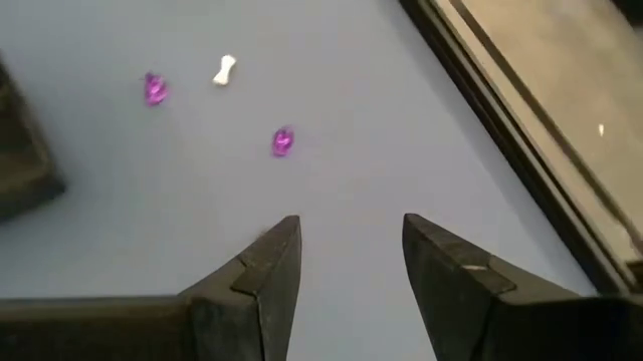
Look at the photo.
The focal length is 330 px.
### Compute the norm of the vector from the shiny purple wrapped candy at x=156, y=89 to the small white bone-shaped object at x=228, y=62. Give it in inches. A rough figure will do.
2 inches

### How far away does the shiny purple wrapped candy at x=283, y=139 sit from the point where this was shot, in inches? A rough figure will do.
10 inches

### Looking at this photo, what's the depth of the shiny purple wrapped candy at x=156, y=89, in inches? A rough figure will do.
9 inches

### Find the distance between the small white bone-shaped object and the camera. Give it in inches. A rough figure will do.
10 inches

